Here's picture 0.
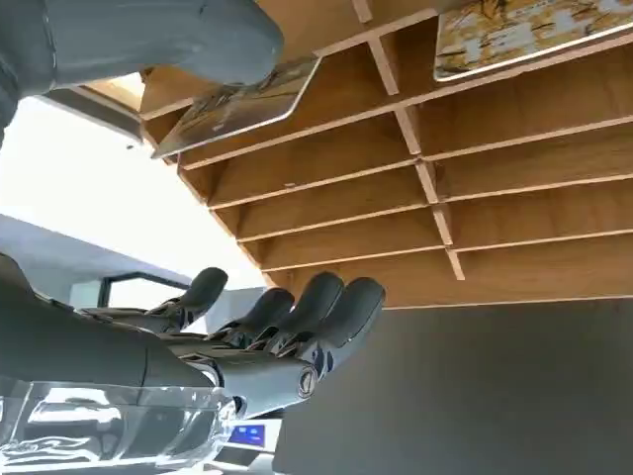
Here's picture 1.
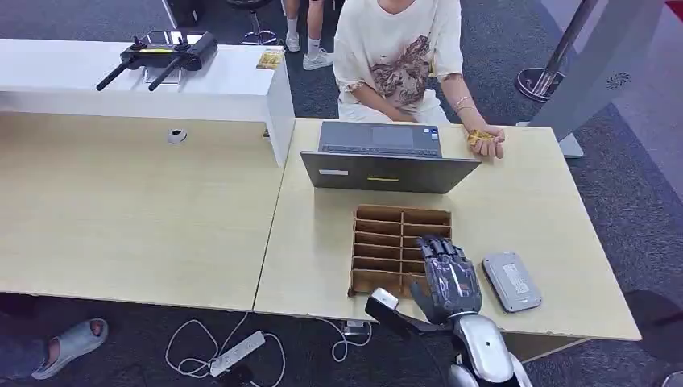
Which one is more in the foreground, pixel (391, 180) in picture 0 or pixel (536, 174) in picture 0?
pixel (536, 174) in picture 0
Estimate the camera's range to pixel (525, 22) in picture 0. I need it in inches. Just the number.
3.9
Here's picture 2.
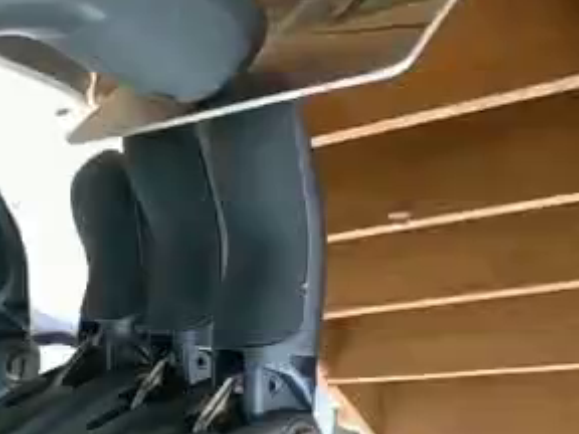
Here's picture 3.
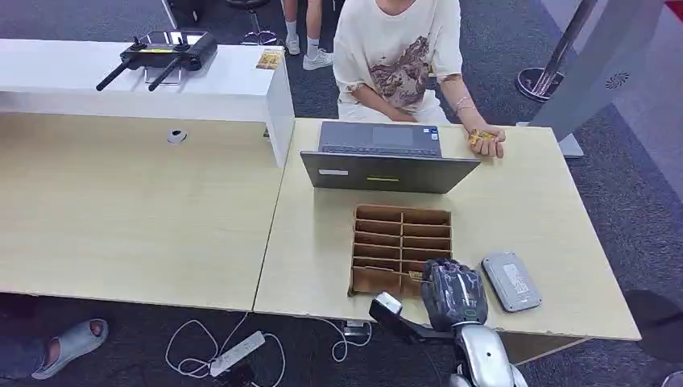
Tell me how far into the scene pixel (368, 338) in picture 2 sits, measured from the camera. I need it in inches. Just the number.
8.8
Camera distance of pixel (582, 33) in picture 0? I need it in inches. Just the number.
3.5
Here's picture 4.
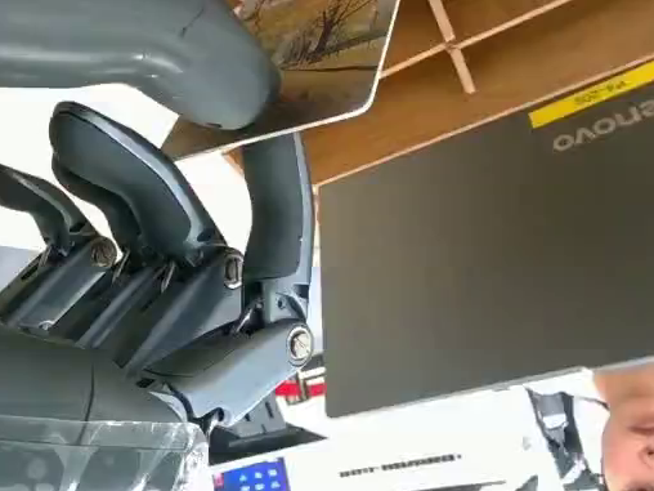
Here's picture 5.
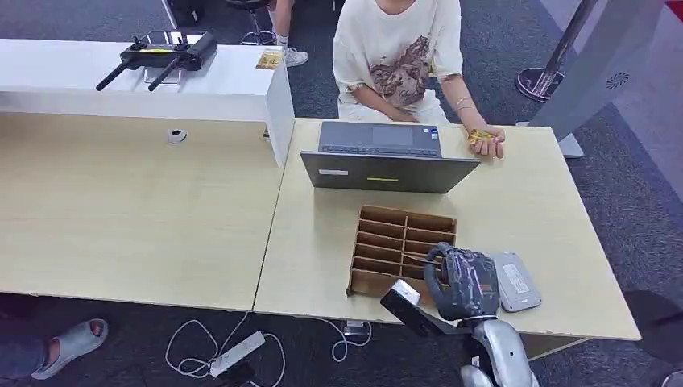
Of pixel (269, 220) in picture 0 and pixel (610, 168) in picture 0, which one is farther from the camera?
pixel (269, 220) in picture 0
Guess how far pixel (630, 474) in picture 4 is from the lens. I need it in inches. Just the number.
29.3
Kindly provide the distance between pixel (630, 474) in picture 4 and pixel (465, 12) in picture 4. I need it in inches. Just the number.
28.7
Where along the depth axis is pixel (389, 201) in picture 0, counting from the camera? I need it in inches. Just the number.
7.3
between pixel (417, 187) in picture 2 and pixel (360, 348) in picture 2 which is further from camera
pixel (360, 348) in picture 2
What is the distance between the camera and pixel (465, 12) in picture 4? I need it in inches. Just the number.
8.2
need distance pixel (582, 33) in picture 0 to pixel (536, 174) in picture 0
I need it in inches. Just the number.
3.1
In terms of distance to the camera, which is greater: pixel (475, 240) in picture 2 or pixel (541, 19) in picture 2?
pixel (475, 240) in picture 2
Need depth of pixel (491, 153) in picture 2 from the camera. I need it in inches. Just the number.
6.8
